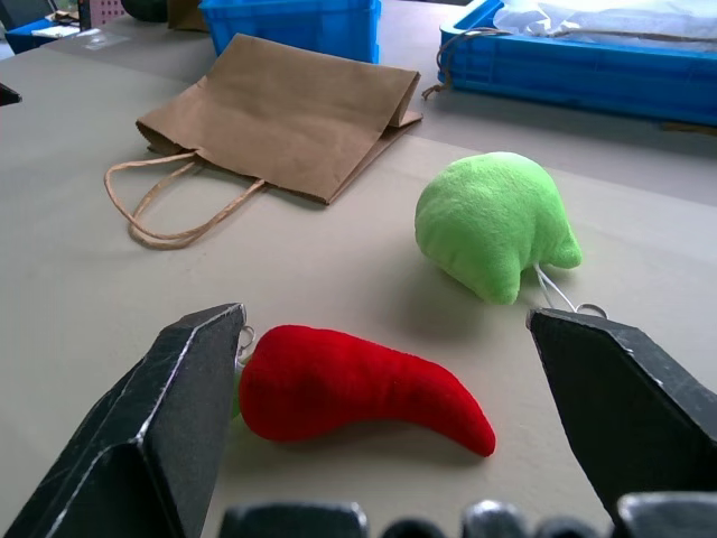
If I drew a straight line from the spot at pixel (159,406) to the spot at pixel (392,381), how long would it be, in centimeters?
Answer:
13.0 centimetres.
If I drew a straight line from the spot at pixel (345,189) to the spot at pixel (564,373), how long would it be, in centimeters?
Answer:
26.7 centimetres.
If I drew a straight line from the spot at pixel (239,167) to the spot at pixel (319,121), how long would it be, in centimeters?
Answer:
8.1 centimetres.
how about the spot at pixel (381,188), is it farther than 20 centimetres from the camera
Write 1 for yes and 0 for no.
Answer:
1
